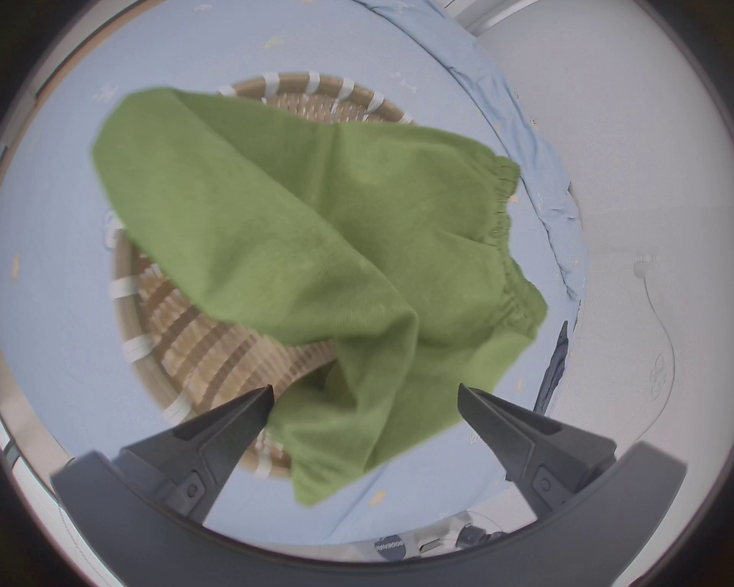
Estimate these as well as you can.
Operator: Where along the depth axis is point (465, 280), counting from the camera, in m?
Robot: 0.119 m.
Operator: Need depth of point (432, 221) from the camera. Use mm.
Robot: 118 mm.
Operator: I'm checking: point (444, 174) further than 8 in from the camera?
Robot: Nope.
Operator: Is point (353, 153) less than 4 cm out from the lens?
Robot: Nope.
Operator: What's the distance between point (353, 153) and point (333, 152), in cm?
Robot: 1.2 cm.
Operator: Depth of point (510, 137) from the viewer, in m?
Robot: 0.343 m.
